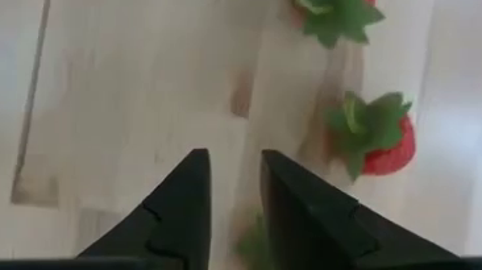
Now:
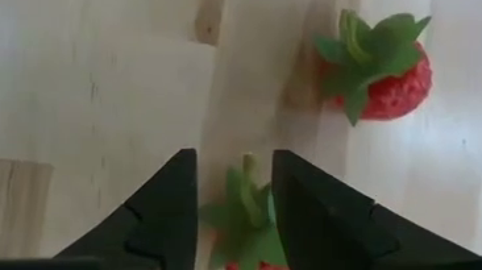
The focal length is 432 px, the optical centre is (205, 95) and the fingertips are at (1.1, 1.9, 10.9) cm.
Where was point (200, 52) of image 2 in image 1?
[235, 123]
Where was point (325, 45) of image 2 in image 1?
[332, 114]
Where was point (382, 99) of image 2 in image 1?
[376, 162]
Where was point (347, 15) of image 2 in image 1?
[348, 95]
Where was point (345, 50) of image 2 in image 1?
[346, 123]
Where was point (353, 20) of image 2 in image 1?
[352, 100]
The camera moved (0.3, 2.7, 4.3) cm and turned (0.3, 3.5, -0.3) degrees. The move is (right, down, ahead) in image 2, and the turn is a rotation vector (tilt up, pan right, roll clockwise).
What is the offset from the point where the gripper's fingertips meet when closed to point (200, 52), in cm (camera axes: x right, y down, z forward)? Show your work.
Same point in image 1: (235, 123)
Lens distortion: small
Corrected for the turn = (235, 123) rotated by (-0.3, -3.5, 0.3) degrees = (208, 125)
Disparity in y = 125 - 52 = 73 px
Pixels from centre = 125 - 95 = 30 px
Depth = (focal length * move down - pixels from centre * move ahead) / disparity = (432 * 2.7 - 30 * 4.3) / 73 = (1166.4 - 129) / 73 = 1037.4 / 73 = 14.2 cm
Right of the camera = (x - centre x) * depth / focal length = (200 - 205) * 14.2 / 432 = -0.2 cm
Down from the camera = (y - centre y) * depth / focal length = (52 - 95) * 14.2 / 432 = -1.4 cm
Offset = (right, down, depth) - fingertips = (-0.2, -1.4, 14.2) - (1.1, 1.9, 10.9) = (-1.3, -3.3, 3.3) cm
Is that point where the fingertips would close? no
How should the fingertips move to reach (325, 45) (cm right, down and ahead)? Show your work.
Same point in image 1: (332, 114)
Lens distortion: small
Corrected for the turn = (332, 114) rotated by (-0.3, -3.5, 0.3) degrees = (304, 117)
Disparity in y = 117 - 45 = 72 px
Pixels from centre = 117 - 95 = 22 px
Depth = (focal length * move down - pixels from centre * move ahead) / disparity = (432 * 2.7 - 22 * 4.3) / 72 = (1166.4 - 94.6) / 72 = 1071.8 / 72 = 14.9 cm
Right of the camera = (x - centre x) * depth / focal length = (325 - 205) * 14.9 / 432 = 4.1 cm
Down from the camera = (y - centre y) * depth / focal length = (45 - 95) * 14.9 / 432 = -1.7 cm
Offset = (right, down, depth) - fingertips = (4.1, -1.7, 14.9) - (1.1, 1.9, 10.9) = (3.0, -3.6, 4.0) cm
Is that point where the fingertips would close? no
